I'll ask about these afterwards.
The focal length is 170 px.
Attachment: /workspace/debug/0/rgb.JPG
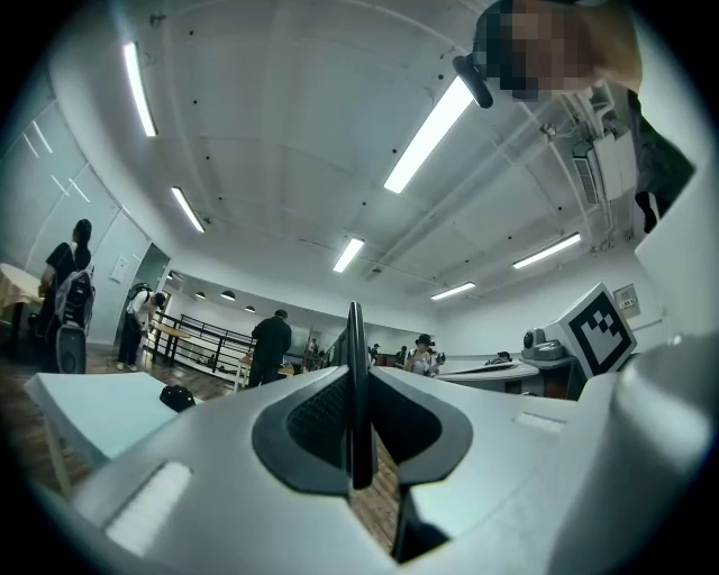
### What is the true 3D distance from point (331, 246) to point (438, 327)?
The distance is about 457cm.

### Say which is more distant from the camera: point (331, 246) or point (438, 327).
point (438, 327)

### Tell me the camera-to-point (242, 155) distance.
Around 205cm.

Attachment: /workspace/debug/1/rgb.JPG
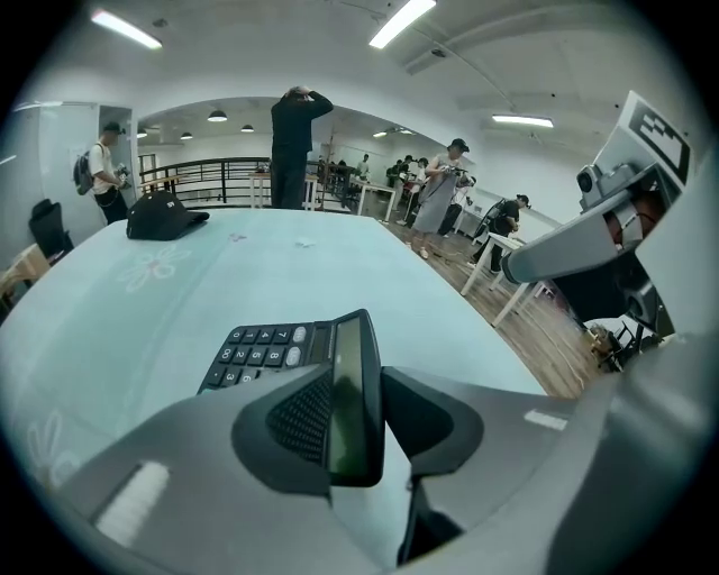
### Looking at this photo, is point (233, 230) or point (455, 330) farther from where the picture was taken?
Point (233, 230) is the farther one.

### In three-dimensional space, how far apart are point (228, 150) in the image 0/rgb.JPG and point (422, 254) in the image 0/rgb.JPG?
My estimate is 422cm.

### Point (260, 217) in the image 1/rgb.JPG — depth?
About 47cm from the camera.

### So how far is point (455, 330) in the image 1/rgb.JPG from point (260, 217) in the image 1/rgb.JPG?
59cm

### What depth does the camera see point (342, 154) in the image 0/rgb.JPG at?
Looks like 204cm.

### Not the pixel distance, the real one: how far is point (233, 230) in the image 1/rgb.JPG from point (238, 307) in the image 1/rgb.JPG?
The distance is about 30cm.

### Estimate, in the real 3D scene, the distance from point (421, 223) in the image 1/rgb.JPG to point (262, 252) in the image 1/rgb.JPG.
~223cm

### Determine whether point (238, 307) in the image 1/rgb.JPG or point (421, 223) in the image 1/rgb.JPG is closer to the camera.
The nearer one is point (238, 307) in the image 1/rgb.JPG.

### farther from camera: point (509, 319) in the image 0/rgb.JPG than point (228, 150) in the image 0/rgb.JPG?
yep

